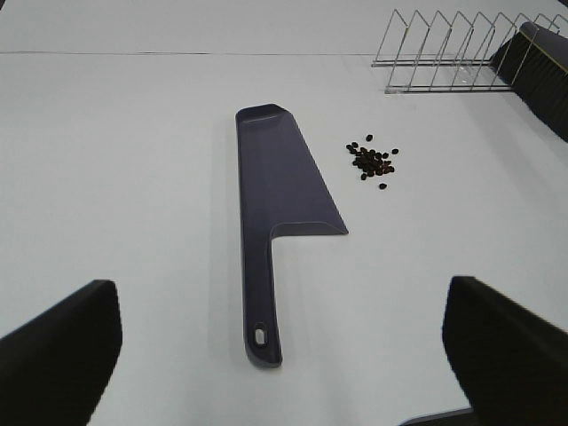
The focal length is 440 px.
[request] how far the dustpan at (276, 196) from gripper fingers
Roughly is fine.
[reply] I'd put it at 369 mm.
